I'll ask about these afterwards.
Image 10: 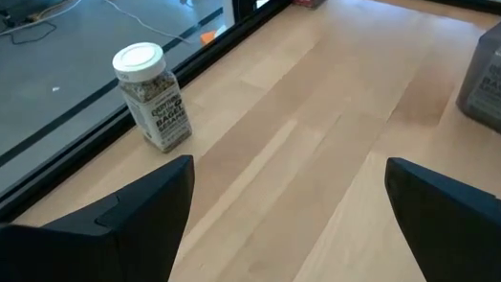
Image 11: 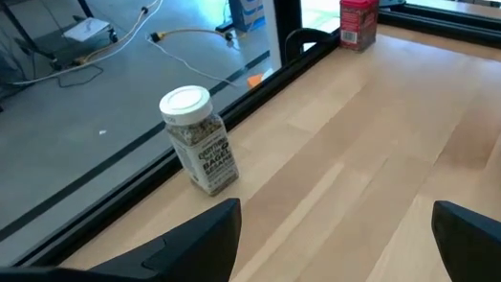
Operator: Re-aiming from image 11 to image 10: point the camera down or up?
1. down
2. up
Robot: 1
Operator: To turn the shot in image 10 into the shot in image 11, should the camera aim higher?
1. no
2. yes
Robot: 2
